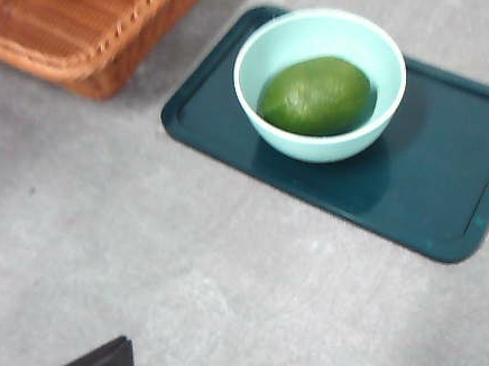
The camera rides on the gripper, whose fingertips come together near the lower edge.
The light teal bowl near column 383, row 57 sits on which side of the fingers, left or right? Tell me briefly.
For the light teal bowl, it's right.
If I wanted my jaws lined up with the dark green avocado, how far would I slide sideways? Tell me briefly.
About 0.2 cm left, I think.
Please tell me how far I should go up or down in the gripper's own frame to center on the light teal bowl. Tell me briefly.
5.6 cm up in the wrist view.
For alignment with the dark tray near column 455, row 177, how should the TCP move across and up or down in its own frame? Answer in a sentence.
It's 10.3 cm right and 2.9 cm down in the gripper's frame.
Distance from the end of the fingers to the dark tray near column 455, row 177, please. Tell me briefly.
Something like 28.7 cm.
